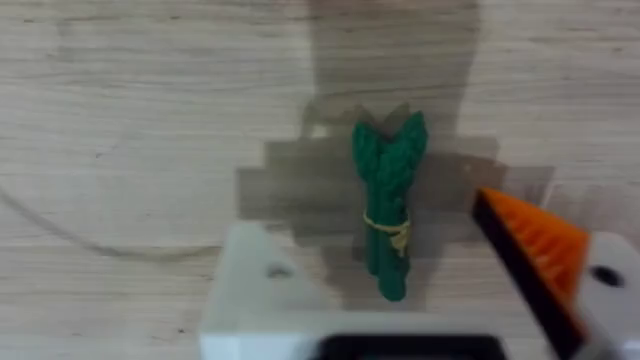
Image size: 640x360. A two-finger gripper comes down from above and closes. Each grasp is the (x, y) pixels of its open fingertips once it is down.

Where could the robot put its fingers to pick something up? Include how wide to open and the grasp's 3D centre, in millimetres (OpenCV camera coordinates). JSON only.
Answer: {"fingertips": [[341, 203], [424, 200]], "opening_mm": 44, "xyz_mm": [35, 10, 191]}

